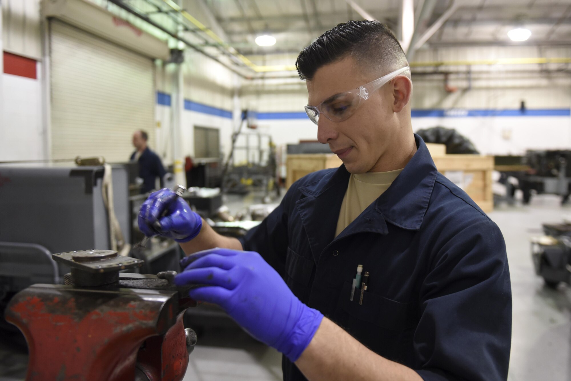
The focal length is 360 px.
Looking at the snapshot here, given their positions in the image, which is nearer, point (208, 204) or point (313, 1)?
point (208, 204)

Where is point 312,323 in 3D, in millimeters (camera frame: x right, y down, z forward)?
(56, 273, 731)

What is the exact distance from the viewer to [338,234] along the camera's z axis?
1.08 m

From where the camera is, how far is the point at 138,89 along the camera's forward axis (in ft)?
24.1

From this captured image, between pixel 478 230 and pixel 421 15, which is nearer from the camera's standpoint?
pixel 478 230

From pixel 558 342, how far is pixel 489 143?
10378 mm

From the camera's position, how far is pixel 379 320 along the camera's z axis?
0.91m

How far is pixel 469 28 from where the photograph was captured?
1000 cm

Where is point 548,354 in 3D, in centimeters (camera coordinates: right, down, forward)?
(192, 120, 260)

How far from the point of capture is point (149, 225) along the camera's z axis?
1128 mm

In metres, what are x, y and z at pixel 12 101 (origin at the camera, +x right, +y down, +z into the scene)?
(-3.51, -1.14, 4.56)

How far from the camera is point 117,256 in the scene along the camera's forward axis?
2.78 feet

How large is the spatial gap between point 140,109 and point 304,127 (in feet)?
20.1

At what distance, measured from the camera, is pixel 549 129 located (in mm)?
11484

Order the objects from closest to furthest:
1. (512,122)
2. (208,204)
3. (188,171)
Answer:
(208,204)
(188,171)
(512,122)

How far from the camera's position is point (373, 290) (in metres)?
0.93

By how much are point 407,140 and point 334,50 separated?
1.15 feet

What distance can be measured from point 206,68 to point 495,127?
30.7 feet

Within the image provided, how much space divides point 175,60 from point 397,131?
8.16 metres

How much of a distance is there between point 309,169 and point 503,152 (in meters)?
11.1

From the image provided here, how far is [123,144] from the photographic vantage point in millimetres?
6965

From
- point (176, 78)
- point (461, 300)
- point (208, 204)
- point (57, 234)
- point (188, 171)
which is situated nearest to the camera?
point (461, 300)

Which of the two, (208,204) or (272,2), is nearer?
(208,204)
